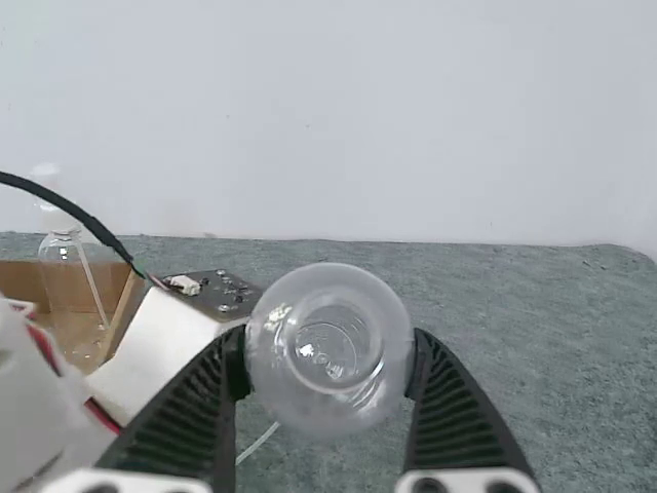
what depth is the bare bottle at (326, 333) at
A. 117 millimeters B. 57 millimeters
A
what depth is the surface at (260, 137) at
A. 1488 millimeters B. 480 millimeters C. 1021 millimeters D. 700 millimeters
B
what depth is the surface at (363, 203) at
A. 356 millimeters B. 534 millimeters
B
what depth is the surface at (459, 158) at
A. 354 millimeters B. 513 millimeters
B
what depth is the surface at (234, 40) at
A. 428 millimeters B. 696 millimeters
A
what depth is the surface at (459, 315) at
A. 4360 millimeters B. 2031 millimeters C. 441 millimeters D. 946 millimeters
C
